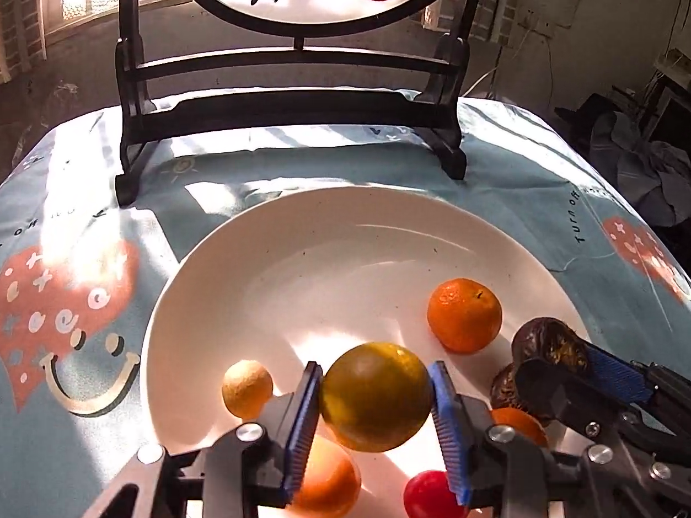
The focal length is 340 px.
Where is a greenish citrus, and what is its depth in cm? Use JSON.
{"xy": [374, 396], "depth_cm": 10.3}
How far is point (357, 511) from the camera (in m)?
0.130
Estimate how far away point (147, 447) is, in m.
0.064
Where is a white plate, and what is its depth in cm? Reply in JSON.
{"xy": [275, 264], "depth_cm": 21.2}
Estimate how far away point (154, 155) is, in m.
0.299
